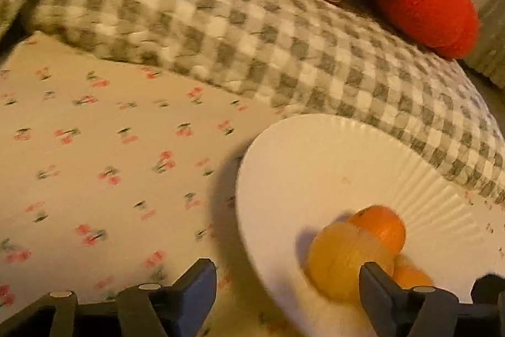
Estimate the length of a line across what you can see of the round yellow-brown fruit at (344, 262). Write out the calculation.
Actual size ≈ 4.4 cm
Edges: (316, 289), (373, 236)
Apparent size = sqrt((373 - 316)^2 + (289 - 236)^2) = 78 px
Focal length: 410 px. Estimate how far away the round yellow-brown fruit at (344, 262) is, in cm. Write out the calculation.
Distance from the camera = focal length * actual size / apparent size = 410 * 4.4 / 78 = 23.1 cm
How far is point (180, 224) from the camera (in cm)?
24.6
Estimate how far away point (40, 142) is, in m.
0.231
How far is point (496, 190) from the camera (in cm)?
44.9
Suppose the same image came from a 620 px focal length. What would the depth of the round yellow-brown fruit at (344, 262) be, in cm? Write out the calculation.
Distance from the camera = focal length * actual size / apparent size = 620 * 4.4 / 78 = 35.0 cm
